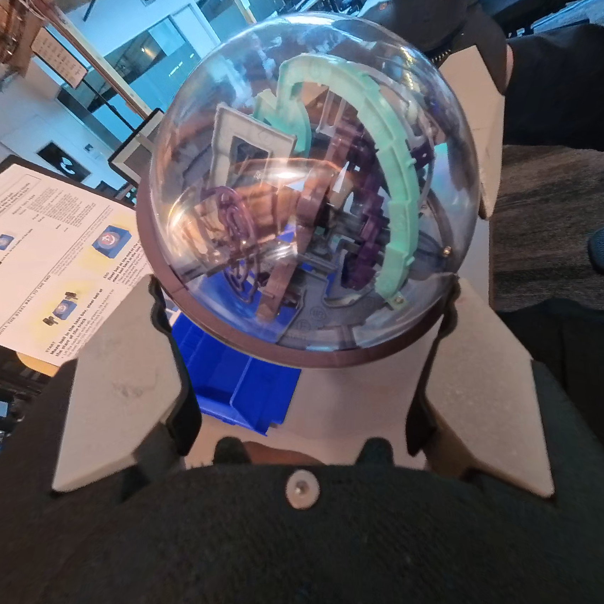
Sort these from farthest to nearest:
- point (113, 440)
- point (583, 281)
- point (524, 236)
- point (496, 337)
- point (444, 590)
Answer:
point (524, 236), point (583, 281), point (496, 337), point (113, 440), point (444, 590)

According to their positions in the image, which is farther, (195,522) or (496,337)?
(496,337)

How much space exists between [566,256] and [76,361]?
1.358 m

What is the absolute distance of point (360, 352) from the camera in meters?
0.108

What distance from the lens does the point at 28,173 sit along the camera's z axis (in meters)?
0.516

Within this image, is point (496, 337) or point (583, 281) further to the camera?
point (583, 281)

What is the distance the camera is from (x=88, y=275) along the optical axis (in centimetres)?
47.1

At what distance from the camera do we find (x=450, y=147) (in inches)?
3.95

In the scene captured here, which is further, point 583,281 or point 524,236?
point 524,236

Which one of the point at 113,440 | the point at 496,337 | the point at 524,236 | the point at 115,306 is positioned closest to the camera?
the point at 113,440

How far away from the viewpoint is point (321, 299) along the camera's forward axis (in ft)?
0.332

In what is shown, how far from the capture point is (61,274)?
46.1 cm

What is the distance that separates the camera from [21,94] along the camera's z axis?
15.987ft

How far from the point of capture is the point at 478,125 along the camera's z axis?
138 millimetres

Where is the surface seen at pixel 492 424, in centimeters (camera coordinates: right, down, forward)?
(4.3, 2.7, 6.5)

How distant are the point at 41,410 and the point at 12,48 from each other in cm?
769.4

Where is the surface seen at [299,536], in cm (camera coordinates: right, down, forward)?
(0.0, 3.6, 4.6)

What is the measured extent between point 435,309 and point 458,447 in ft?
0.202

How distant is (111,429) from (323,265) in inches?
2.84

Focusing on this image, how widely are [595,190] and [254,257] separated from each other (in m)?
1.539

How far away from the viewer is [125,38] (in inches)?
190.39

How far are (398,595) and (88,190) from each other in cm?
67.6

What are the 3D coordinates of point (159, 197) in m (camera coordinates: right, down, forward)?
(-0.052, -0.039, 0.103)
